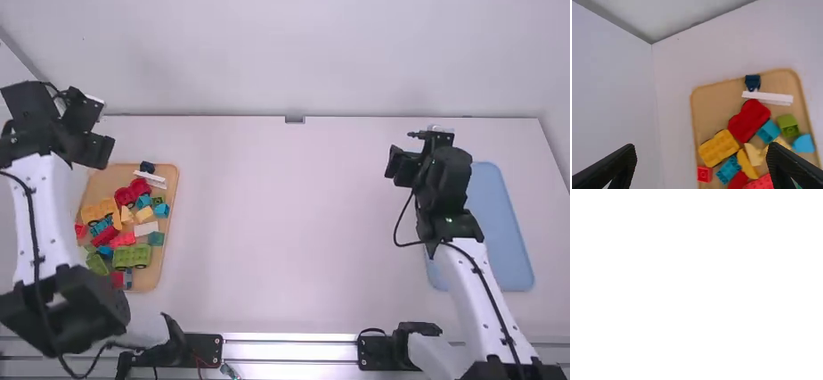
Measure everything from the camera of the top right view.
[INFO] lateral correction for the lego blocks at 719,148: Right
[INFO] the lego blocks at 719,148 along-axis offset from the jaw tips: 19.7 cm
